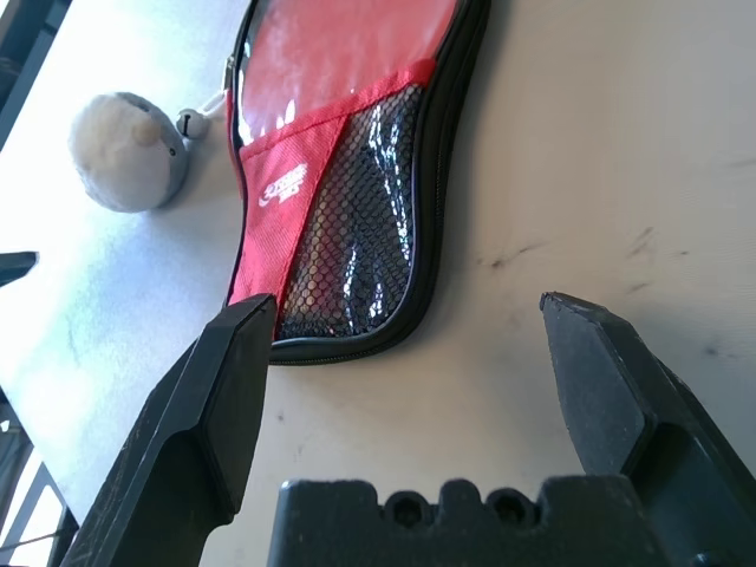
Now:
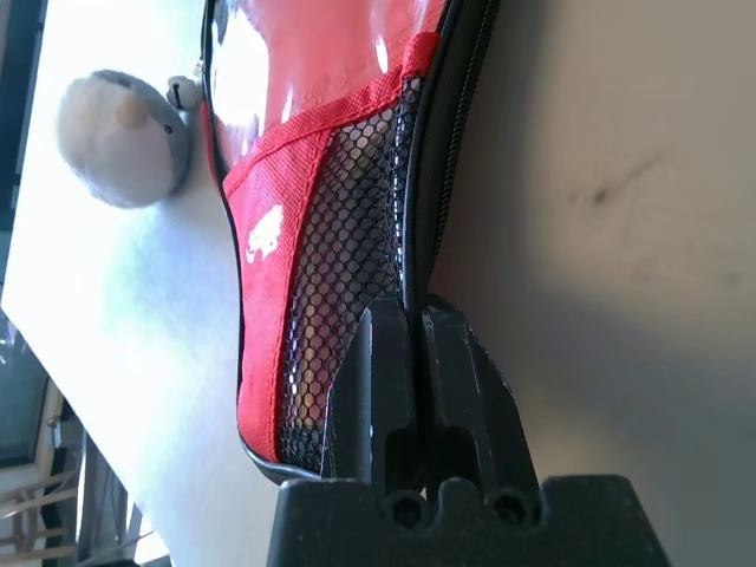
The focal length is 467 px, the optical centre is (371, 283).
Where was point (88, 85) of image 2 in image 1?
[111, 102]
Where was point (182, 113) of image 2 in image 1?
[185, 141]
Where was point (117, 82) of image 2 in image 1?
[137, 105]
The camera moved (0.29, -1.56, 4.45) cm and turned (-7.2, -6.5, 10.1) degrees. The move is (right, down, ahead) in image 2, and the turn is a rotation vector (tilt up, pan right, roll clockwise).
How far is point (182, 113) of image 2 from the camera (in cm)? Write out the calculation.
Match in image 1: (185, 141)
Lens distortion: small
With the camera's turn undone = (185, 141) rotated by (7.2, 6.5, -10.1) degrees = (211, 113)
Parallax in x = 211 - 182 = 29 px
Pixels from centre = 211 - 371 = -160 px
Depth = (focal length · move right - pixels from centre · move ahead) / parallax = (467 · 0.29 - (-160) · 4.45) / 29 = (135.43 - (-712)) / 29 = 847.43 / 29 = 29.2 cm
